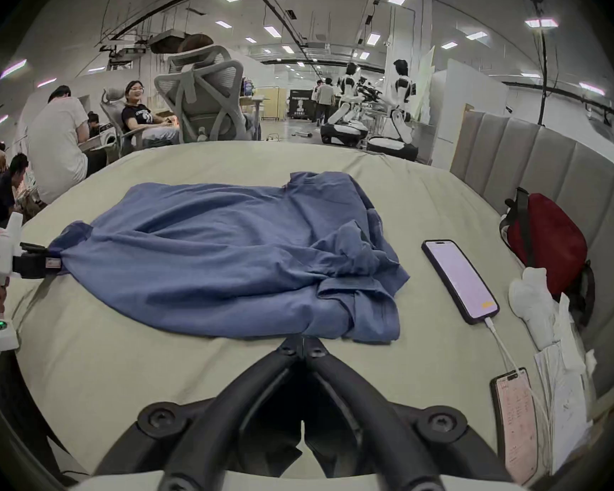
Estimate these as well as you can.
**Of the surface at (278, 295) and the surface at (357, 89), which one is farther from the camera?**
the surface at (357, 89)

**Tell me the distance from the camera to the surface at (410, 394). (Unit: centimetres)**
roughly 13.5cm

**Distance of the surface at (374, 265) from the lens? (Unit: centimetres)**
roughly 21.9cm

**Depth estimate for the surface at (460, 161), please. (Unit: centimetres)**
roughly 71.2cm

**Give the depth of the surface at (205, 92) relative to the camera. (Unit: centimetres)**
roughly 76.9cm

